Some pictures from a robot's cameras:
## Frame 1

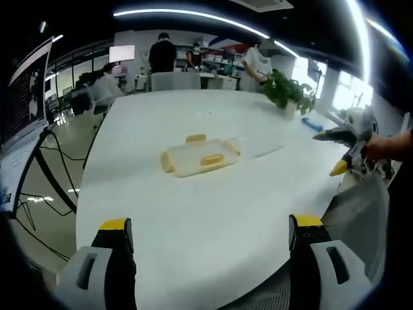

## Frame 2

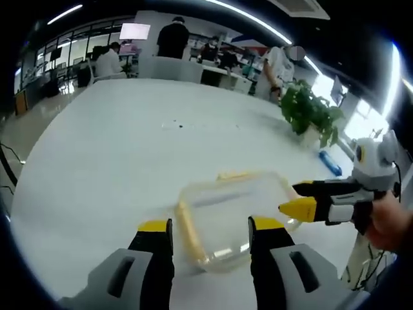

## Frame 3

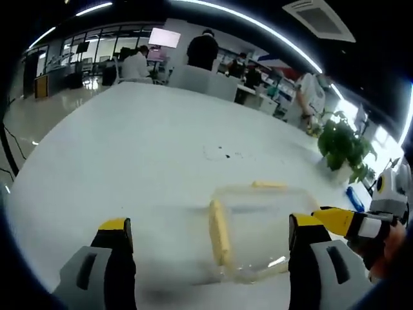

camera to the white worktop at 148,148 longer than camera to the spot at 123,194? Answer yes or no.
Yes.
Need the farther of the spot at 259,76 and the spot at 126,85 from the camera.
The spot at 259,76.
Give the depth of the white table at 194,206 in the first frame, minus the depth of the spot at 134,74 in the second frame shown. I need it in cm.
-264.3 cm.
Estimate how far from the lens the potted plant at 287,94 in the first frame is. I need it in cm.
70.0 cm.
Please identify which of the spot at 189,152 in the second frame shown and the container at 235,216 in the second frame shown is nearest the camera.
The container at 235,216 in the second frame shown.
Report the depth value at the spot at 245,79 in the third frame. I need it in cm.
359.0 cm.
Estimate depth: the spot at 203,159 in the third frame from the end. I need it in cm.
29.8 cm.
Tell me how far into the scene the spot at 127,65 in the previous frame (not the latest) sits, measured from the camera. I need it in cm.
206.0 cm.
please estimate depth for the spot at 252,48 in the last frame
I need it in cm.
376.6 cm.
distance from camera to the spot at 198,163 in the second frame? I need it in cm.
28.5 cm.
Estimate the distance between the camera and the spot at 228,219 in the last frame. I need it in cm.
18.8 cm.
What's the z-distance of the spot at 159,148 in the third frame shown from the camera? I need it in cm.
26.6 cm.
